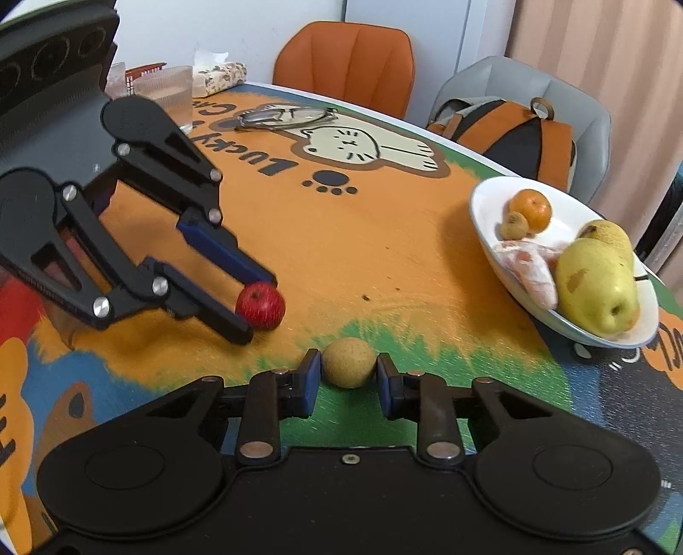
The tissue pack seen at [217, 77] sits 50.5 cm from the camera.
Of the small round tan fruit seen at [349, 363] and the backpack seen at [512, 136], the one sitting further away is the backpack.
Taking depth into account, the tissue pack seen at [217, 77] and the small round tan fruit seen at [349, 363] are 64.0 cm apart.
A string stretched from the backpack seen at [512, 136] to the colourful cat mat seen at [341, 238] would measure 54.8 cm.
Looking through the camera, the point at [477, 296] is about 21.9 cm away.
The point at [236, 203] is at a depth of 26.6 cm.
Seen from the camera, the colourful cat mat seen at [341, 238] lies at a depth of 24.6 cm.
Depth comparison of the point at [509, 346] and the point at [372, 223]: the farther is the point at [372, 223].
